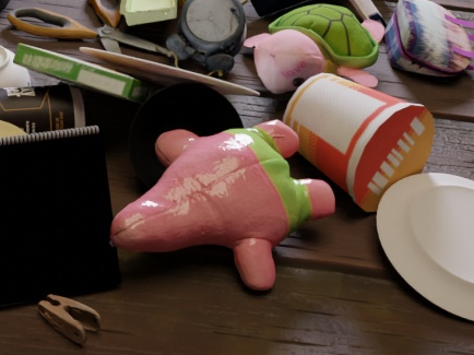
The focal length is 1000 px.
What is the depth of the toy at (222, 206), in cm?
97.4
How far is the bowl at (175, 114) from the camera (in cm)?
106.6
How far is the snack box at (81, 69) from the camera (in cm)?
110.9
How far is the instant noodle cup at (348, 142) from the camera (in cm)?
108.5
